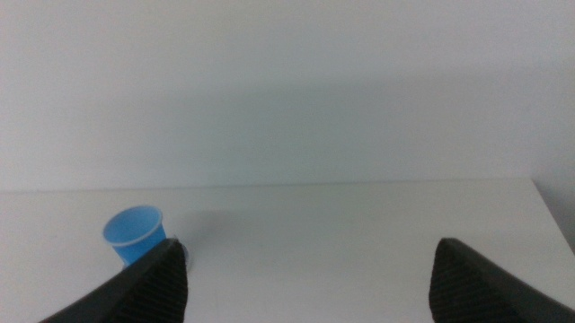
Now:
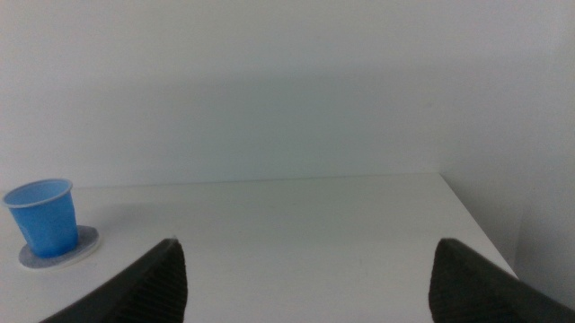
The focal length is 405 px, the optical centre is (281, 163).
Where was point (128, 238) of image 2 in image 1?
[214, 257]
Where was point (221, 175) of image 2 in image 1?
[295, 179]
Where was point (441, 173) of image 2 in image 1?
[534, 178]
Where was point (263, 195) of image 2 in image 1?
[340, 205]
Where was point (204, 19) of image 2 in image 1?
[277, 30]
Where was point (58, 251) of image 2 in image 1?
hidden
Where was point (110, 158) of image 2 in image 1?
[188, 164]
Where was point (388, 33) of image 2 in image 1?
[485, 36]
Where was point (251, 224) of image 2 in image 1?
[331, 246]
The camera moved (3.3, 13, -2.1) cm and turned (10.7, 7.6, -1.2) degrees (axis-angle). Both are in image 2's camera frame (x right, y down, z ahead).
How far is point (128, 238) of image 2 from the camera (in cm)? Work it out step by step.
Same point in image 1: (214, 257)
Lens distortion: small
Corrected for the turn = (214, 257) rotated by (-10.7, -7.6, 1.2) degrees = (148, 344)
Parallax in y = 344 − 238 = 106 px
Pixels from centre = 344 − 163 = 181 px
Depth = (focal length × move down − pixels from centre × move ahead) ÷ parallax = (405 × 13 − 181 × (-2.1)) ÷ 106 = (5265 − (-380.1)) ÷ 106 = 5645.1 ÷ 106 = 53.3 cm
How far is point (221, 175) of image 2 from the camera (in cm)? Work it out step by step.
Same point in image 1: (295, 179)
Lens distortion: small
Corrected for the turn = (295, 179) rotated by (-10.7, -7.6, 1.2) degrees = (239, 256)
Parallax in y = 256 − 175 = 81 px
Pixels from centre = 256 − 163 = 93 px
Depth = (focal length × move down − pixels from centre × move ahead) ÷ parallax = (405 × 13 − 93 × (-2.1)) ÷ 81 = (5265 − (-195.3)) ÷ 81 = 5460.3 ÷ 81 = 67.4 cm
